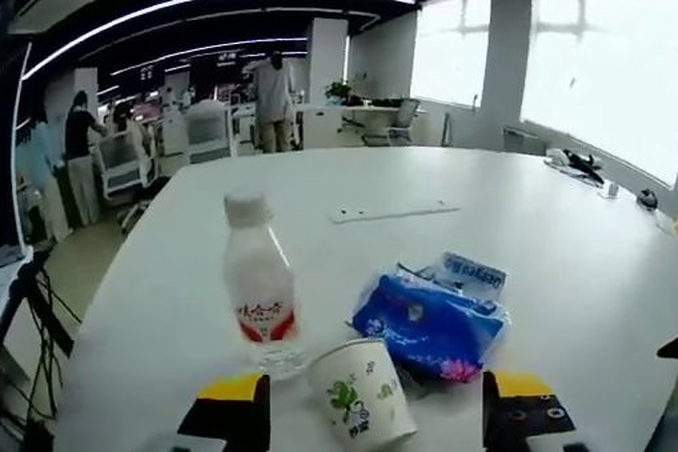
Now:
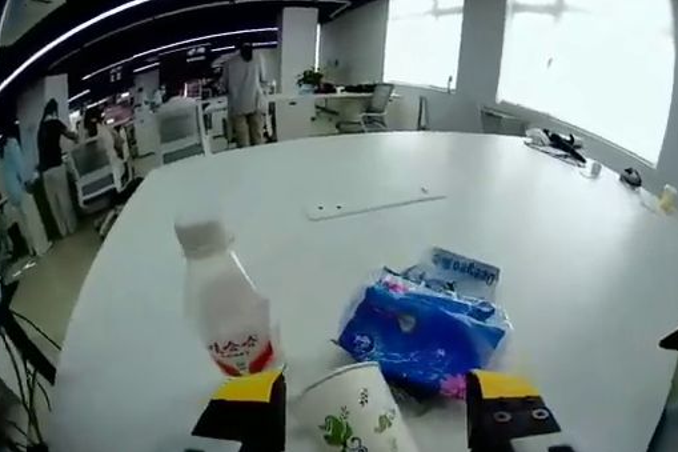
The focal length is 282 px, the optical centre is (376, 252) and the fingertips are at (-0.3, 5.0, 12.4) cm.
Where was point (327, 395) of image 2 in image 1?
[336, 364]
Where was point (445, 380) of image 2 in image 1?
[446, 364]
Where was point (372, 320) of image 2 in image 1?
[384, 307]
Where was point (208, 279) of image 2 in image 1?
[246, 249]
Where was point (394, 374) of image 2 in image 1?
[400, 355]
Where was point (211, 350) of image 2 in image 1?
[239, 313]
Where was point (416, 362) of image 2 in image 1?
[421, 346]
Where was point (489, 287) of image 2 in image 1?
[495, 290]
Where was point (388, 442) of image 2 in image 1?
[387, 410]
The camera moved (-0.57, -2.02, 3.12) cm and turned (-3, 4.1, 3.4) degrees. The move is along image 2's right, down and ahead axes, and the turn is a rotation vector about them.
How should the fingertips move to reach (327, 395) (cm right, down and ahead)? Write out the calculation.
Same point in image 1: (336, 364)
Lens distortion: too large to triangulate
Depth ≈ 16.7 cm
Right of the camera ≈ -3.3 cm
Down from the camera ≈ 9.4 cm
Offset = (right, down, depth) - fingertips = (-3.3, 9.4, 16.7) - (-0.3, 5.0, 12.4) = (-3.0, 4.4, 4.3) cm
Is that point where the fingertips would close? no
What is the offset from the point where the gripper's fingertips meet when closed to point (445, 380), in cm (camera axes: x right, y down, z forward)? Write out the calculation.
Same point in image 1: (446, 364)
Lens distortion: too large to triangulate
Depth ≈ 20.4 cm
Right of the camera ≈ 5.5 cm
Down from the camera ≈ 10.2 cm
Offset = (right, down, depth) - fingertips = (5.5, 10.2, 20.4) - (-0.3, 5.0, 12.4) = (5.8, 5.2, 8.0) cm
Is that point where the fingertips would close? no
